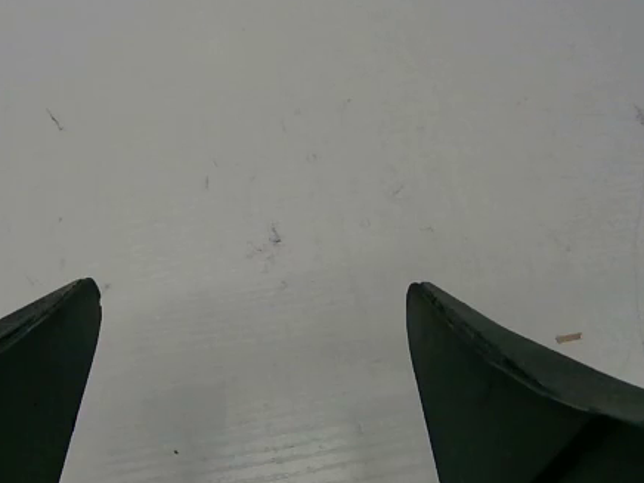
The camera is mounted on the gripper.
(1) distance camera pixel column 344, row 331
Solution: About 23.3 cm
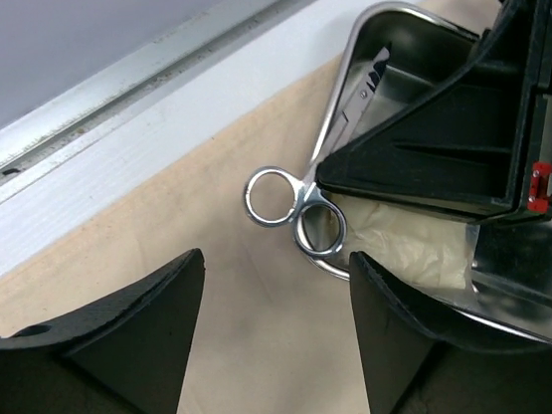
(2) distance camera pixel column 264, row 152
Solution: About 23.3 cm
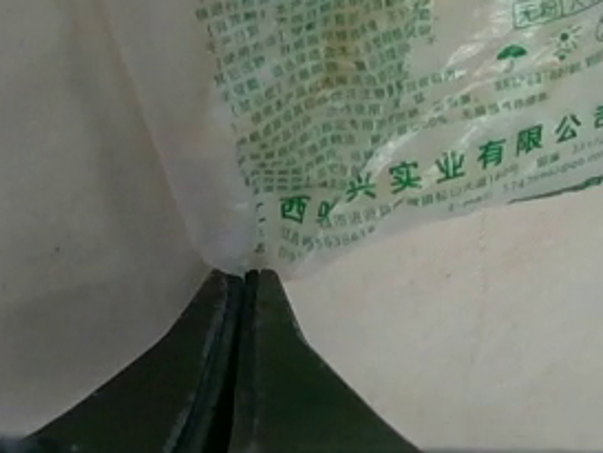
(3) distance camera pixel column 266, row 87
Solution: About 12.8 cm
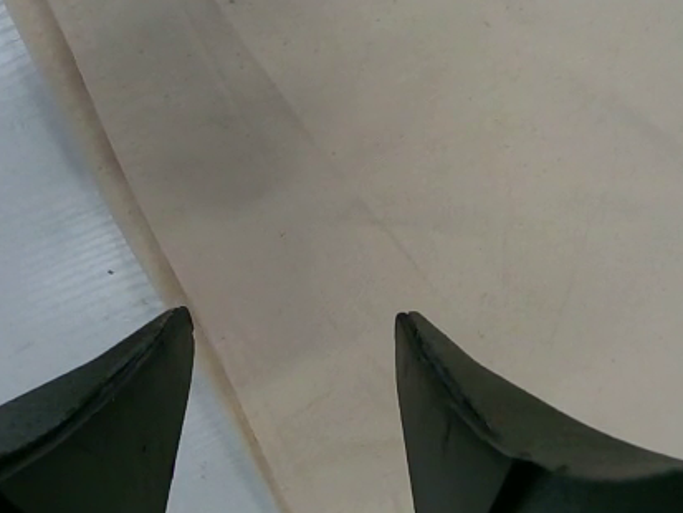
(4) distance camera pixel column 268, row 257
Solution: About 21.7 cm
